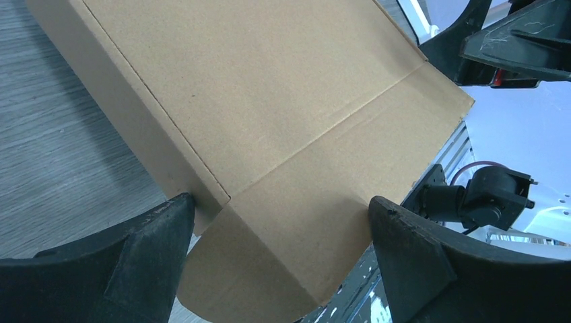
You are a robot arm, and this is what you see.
Counting only the direction the gripper points, the box seen at (280,108) is ahead of the jaw tips by 44 mm.
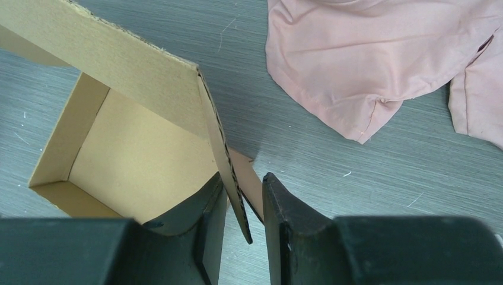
Counting only the direction the gripper points, the box seen at (137,149) is ahead of the jaw tips by 167 mm.
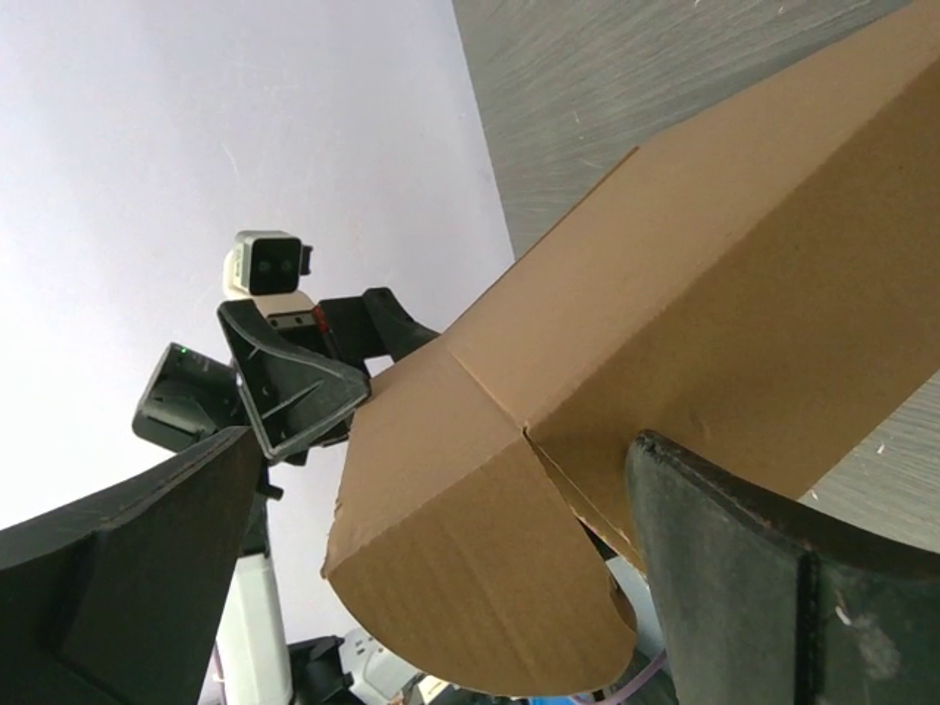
Counting only the direction the gripper points, the box seen at (812,235) is ahead of the jaw tips by 33 mm.
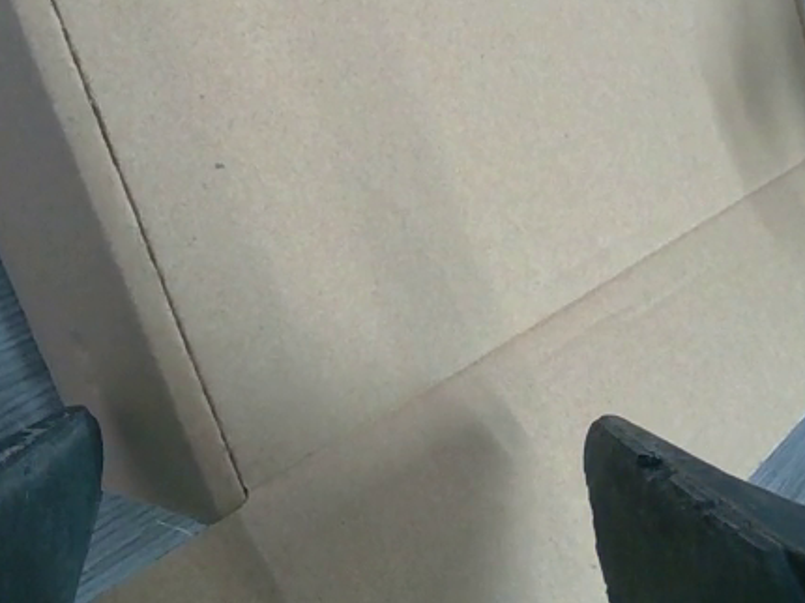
Counting only the direction the gripper points, the box seen at (422,195) is ahead of the jaw tips by 40 mm.
